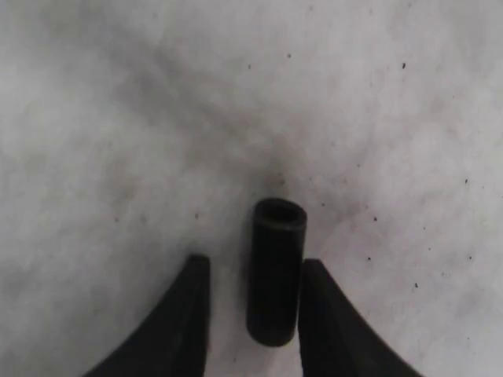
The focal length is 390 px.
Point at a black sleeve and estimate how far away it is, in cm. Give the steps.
Position in the image: (275, 271)
Endpoints: (266, 345), (281, 198)
Size in the image = √((281 - 266)² + (345 - 198)²) = 148 px
True size ≈ 4.7 cm
Distance from the camera = focal length · true size / size in the image = 390 · 4.7 / 148 = 12.4 cm
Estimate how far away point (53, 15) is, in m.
0.088
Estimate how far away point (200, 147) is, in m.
0.111
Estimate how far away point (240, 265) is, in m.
0.127
